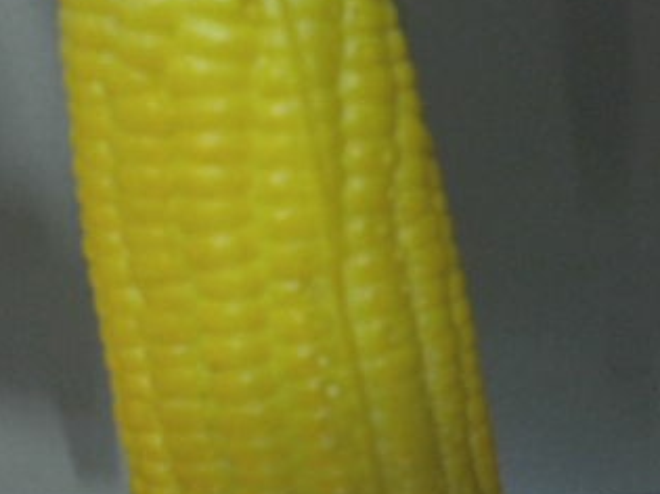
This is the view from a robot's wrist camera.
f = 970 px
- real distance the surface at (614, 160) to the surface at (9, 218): 97 millimeters.
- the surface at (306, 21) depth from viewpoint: 103 millimeters.
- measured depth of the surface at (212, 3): 100 millimeters.
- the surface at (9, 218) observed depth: 154 millimeters.
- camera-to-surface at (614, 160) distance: 156 millimeters.
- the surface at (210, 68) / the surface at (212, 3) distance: 7 millimeters.
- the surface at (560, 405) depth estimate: 172 millimeters.
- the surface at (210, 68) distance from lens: 102 millimeters.
